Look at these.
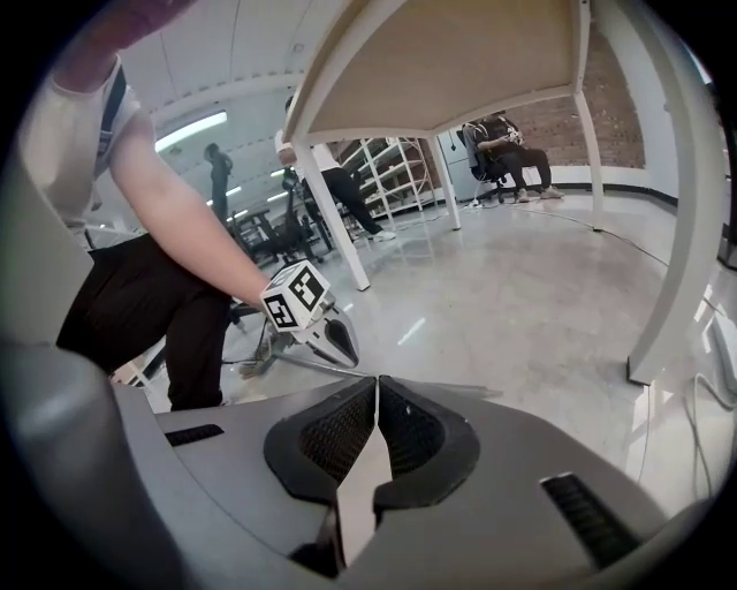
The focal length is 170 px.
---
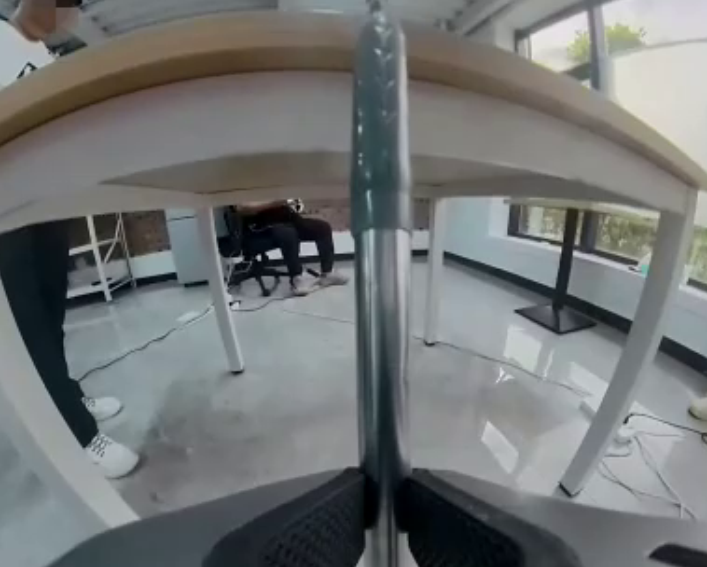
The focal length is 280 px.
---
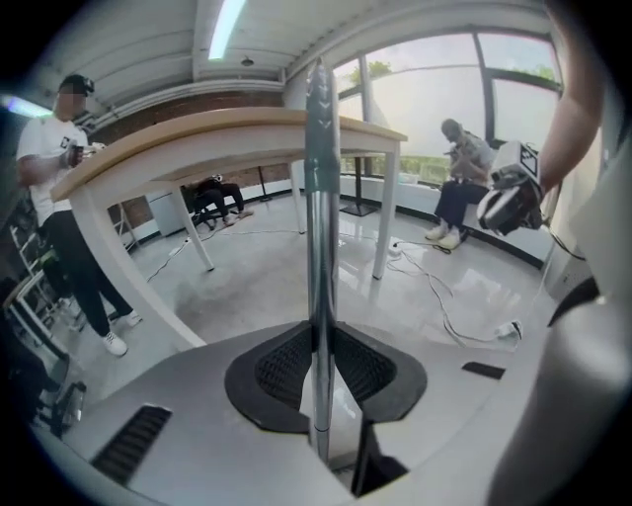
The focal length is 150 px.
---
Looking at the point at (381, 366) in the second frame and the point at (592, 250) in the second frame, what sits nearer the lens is the point at (381, 366) in the second frame.
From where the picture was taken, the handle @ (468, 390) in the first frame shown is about 262 millimeters away.
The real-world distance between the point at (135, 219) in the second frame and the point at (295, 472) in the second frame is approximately 3185 millimeters.
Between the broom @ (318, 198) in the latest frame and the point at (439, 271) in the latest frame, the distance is 1086 millimeters.
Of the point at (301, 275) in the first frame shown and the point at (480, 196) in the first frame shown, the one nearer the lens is the point at (301, 275) in the first frame shown.
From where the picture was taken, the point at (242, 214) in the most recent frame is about 2004 millimeters away.
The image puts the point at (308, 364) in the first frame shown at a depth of 474 millimeters.
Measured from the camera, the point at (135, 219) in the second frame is 2639 millimeters away.
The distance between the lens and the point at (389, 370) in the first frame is 367 millimeters.
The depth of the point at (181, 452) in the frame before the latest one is 656 millimeters.
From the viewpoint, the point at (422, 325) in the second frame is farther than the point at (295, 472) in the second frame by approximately 833 millimeters.
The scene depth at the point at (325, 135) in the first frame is 528 millimeters.
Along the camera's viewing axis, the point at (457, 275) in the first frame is 596 millimeters out.
